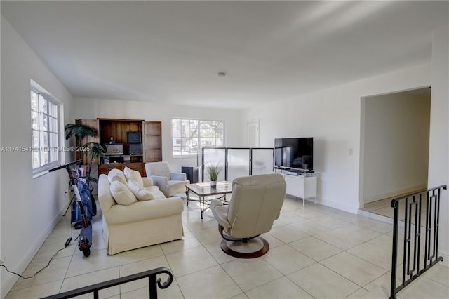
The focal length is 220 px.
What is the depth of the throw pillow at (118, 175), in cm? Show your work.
Edges: (107, 178), (126, 178)
Actual size ~ 30.4 cm
Apparent size = 126 - 107 = 19 px
Distance from the camera = focal length * actual size / apparent size = 220 * 30.4 / 19 = 352.0 cm
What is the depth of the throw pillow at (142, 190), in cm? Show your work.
Edges: (128, 180), (152, 199)
Actual size ~ 42.9 cm
Apparent size = sqrt((152 - 128)**2 + (199 - 180)**2) = 31 px
Distance from the camera = focal length * actual size / apparent size = 220 * 42.9 / 31 = 304.5 cm
